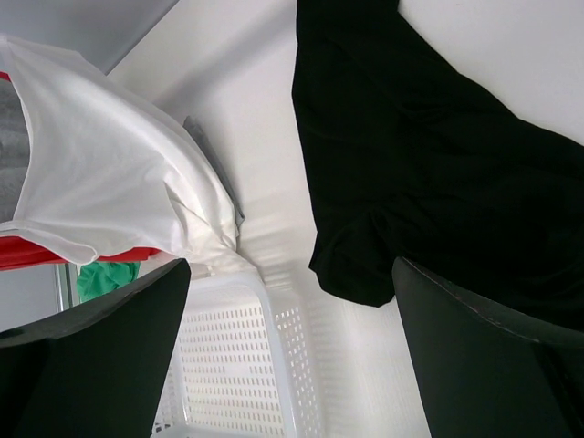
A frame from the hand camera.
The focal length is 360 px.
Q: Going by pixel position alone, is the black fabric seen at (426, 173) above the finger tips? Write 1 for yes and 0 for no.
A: 1.
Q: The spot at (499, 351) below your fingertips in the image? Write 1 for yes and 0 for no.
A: 1.
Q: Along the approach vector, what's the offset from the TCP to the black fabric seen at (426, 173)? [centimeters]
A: Around 17.3 cm to go.
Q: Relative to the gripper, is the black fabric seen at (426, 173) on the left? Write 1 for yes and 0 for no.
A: 0
